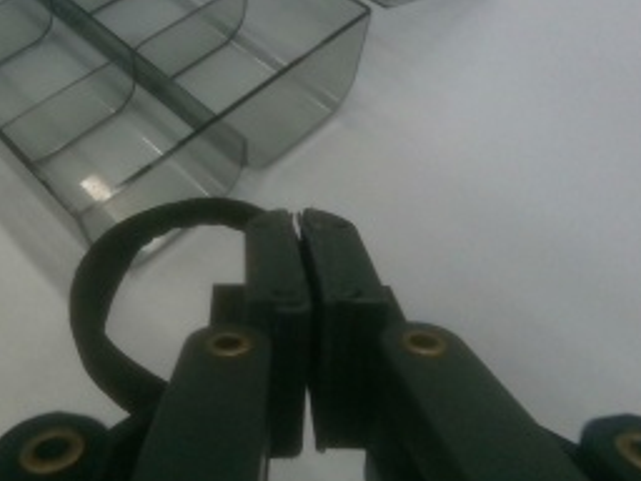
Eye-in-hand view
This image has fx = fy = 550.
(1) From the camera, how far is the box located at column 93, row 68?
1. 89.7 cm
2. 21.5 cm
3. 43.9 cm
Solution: 2. 21.5 cm
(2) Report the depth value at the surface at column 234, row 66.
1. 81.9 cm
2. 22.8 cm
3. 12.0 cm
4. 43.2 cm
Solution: 2. 22.8 cm
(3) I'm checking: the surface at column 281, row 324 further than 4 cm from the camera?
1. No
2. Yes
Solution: 2. Yes
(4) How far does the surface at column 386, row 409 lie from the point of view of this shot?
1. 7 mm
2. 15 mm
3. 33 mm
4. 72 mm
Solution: 4. 72 mm
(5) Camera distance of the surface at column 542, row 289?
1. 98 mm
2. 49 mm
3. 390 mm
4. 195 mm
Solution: 4. 195 mm
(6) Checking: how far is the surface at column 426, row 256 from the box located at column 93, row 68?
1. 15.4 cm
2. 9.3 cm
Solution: 1. 15.4 cm
